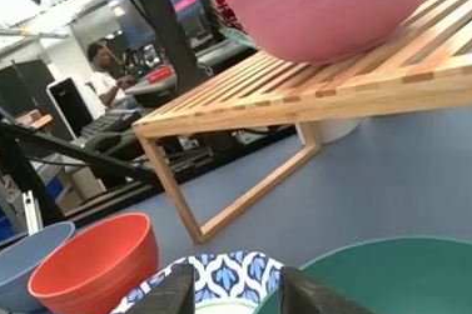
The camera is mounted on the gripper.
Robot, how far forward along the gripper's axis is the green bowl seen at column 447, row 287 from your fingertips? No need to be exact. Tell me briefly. 11 cm or so.
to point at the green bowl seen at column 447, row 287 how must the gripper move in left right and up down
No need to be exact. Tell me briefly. The offset is 14 cm right and 7 cm down.
